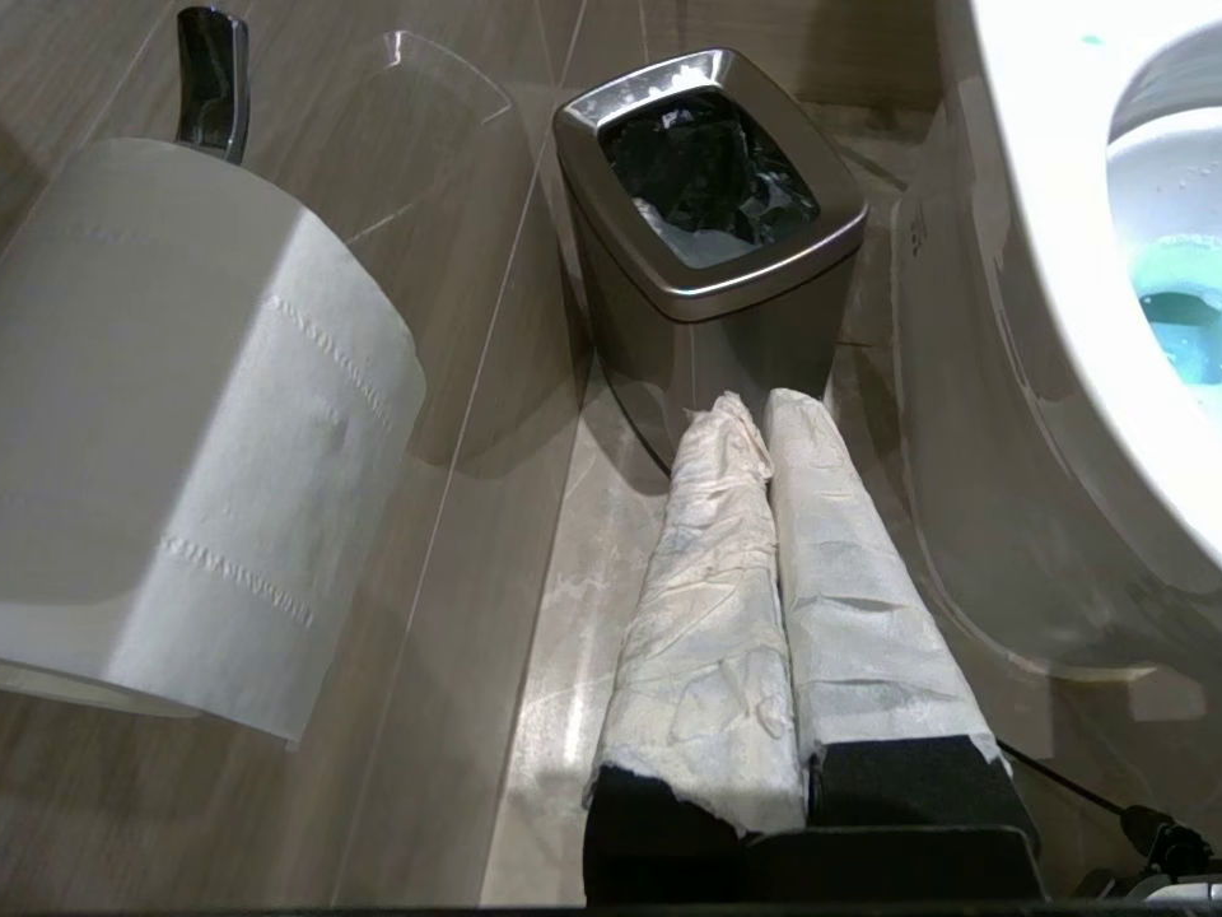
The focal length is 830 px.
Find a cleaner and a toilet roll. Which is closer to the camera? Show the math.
Cleaner: at (1188, 317), depth ≈ 62.3 cm
Toilet roll: at (145, 419), depth ≈ 14.4 cm
Comparison: 14.4 < 62.3
Closer to the camera: toilet roll
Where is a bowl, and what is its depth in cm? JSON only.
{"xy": [1048, 256], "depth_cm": 41.0}
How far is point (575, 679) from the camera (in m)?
0.728
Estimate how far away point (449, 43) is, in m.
0.437
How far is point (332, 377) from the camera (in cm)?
17.8
